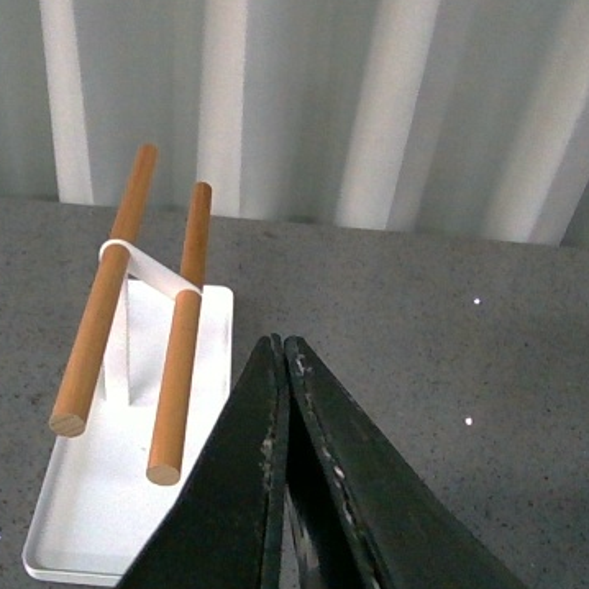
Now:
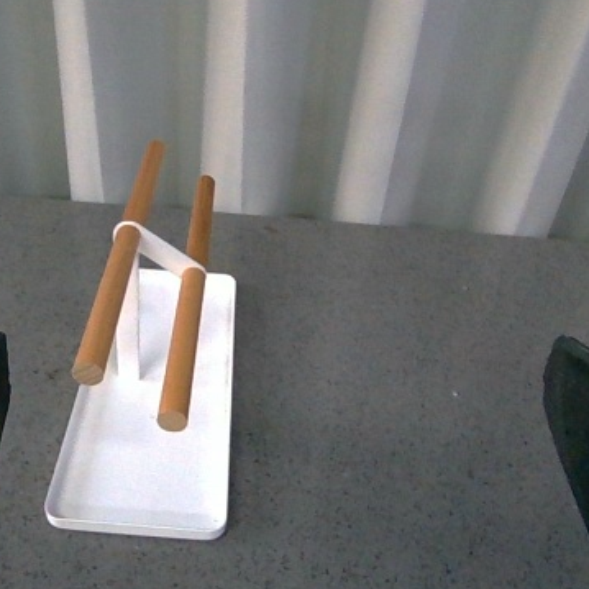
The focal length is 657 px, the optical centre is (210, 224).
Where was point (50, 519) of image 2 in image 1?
[28, 569]
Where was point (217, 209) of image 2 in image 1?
[214, 214]
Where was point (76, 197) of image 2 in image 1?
[64, 199]
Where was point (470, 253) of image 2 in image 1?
[480, 262]
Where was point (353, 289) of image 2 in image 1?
[358, 302]
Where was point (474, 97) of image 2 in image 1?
[488, 97]
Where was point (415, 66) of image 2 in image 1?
[427, 64]
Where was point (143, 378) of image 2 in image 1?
[133, 403]
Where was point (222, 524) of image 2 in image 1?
hidden
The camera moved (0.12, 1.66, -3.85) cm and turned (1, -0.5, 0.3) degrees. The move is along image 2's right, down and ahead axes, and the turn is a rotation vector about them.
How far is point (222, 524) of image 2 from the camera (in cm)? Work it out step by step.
Match in image 1: hidden, so can't triangulate
Estimated depth ≈ 37.4 cm
